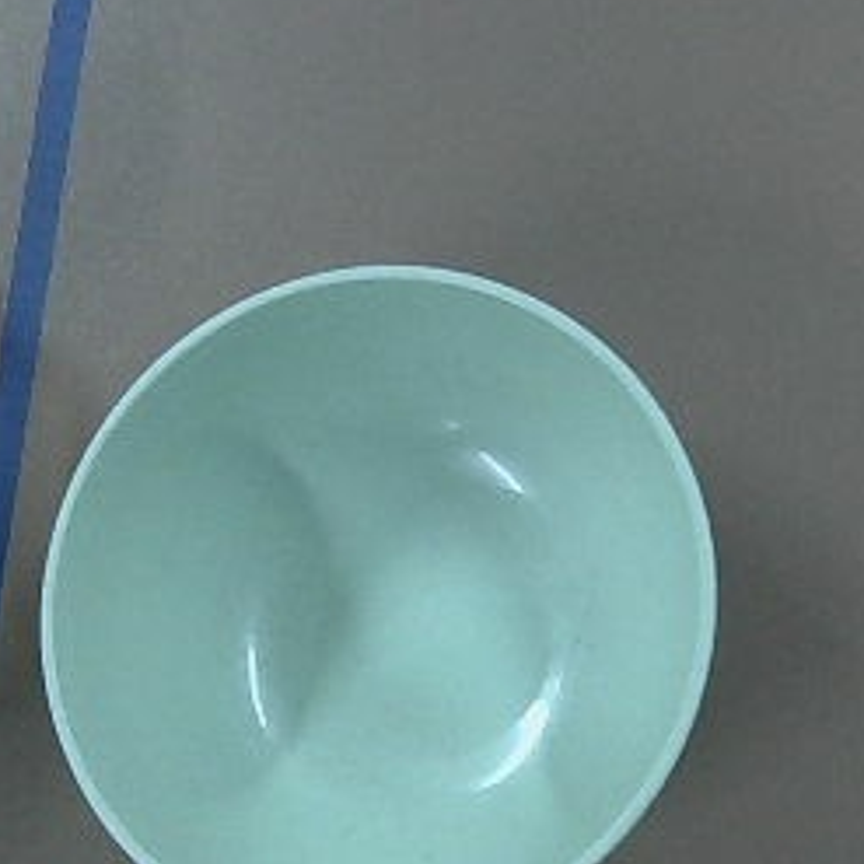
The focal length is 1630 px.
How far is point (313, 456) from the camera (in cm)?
36.1
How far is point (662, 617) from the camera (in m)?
0.32
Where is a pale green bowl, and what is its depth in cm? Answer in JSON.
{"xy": [379, 603], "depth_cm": 36.7}
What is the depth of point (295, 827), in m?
0.34
